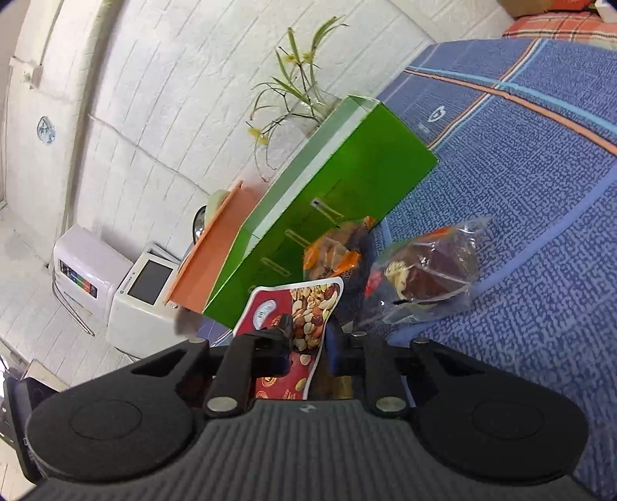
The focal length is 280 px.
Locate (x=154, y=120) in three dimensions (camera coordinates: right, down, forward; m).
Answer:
(-0.406, -0.341, 0.619)

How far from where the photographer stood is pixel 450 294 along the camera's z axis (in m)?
0.112

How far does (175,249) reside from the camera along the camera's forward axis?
35.03 inches

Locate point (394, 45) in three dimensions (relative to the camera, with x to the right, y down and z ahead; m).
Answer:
(0.179, -0.430, 0.469)

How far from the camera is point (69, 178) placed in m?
0.701

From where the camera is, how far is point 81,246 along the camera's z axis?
0.725 metres

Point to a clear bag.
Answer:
[428,274]

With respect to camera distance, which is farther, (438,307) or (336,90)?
(336,90)

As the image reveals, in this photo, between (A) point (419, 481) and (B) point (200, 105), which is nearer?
(A) point (419, 481)

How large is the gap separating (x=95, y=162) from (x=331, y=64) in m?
0.762

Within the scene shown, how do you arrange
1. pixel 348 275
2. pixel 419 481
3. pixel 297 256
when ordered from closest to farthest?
pixel 419 481
pixel 348 275
pixel 297 256

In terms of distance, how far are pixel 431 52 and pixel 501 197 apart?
1.477 ft

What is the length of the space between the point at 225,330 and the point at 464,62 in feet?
1.786

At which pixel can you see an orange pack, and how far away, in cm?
(332, 256), 18.1 cm

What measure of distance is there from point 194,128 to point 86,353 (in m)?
1.009

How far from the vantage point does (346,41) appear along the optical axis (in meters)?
0.479

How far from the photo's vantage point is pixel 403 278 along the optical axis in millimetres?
124

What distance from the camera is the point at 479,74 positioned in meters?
0.218

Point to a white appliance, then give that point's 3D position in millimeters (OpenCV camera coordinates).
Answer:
(143, 293), at (-503, 129, 761)

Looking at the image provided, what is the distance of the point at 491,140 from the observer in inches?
6.36
